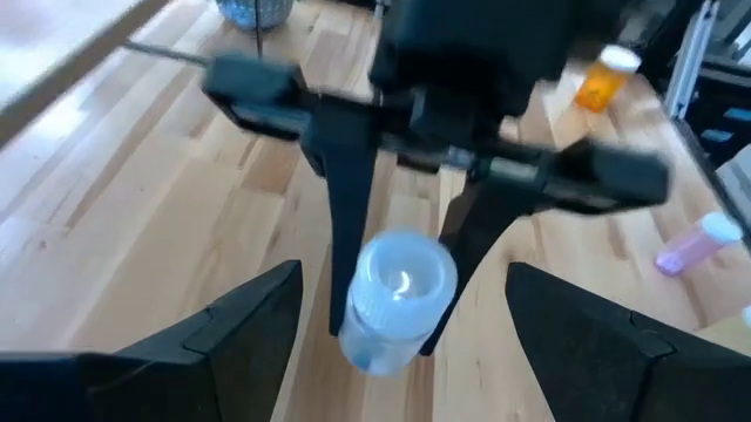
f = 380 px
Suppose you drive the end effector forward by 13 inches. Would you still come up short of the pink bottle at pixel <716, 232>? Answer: no
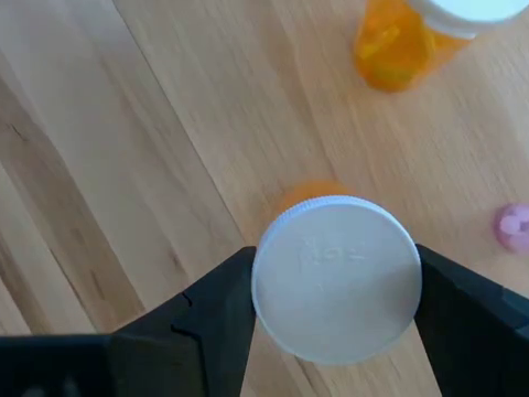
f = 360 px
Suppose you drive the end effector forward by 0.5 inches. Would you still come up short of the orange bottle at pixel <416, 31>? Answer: yes
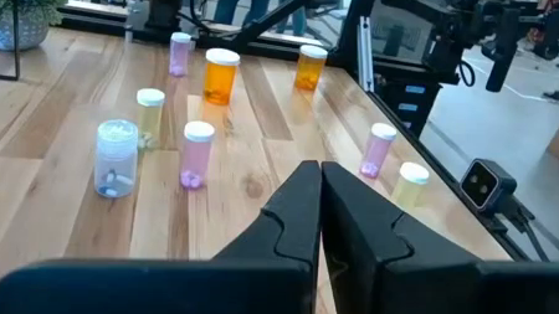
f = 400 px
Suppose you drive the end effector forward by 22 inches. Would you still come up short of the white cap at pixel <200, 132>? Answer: no
